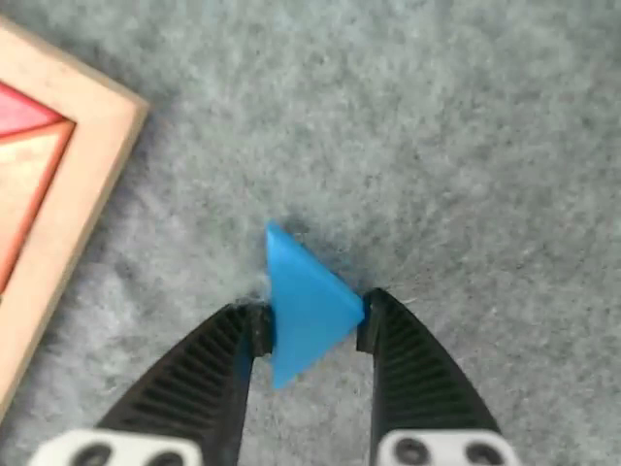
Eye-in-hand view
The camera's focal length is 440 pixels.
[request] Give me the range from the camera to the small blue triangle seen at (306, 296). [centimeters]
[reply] I'd estimate 11.0 cm.
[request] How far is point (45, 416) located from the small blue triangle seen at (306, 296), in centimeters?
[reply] Around 8.7 cm.
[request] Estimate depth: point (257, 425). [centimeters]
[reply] Approximately 13.4 cm.
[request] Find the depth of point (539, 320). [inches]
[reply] Roughly 5.0 in.
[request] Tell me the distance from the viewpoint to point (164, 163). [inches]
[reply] Roughly 4.1 in from the viewpoint.
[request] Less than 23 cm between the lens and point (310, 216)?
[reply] Yes
